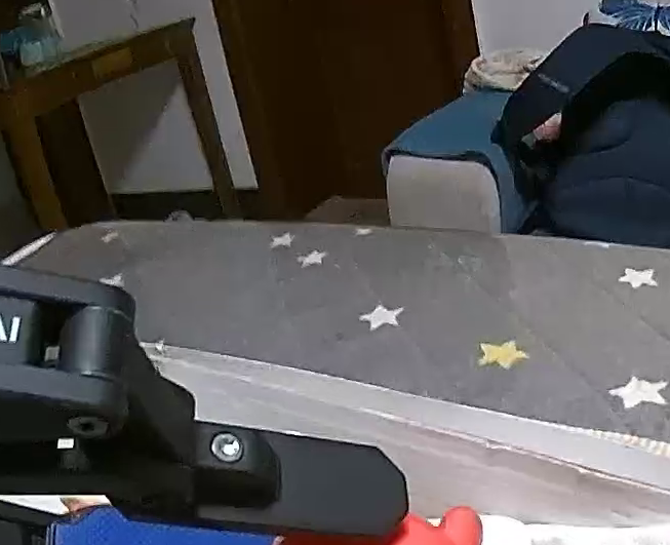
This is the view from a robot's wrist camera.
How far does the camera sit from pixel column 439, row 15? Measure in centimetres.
216.6 cm
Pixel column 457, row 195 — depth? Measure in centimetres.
119.5 cm
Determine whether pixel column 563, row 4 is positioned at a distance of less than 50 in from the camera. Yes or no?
no
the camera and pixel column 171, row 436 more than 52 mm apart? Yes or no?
yes
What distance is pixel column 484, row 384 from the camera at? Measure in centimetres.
34.6 cm
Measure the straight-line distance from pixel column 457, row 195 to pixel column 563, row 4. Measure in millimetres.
897 mm
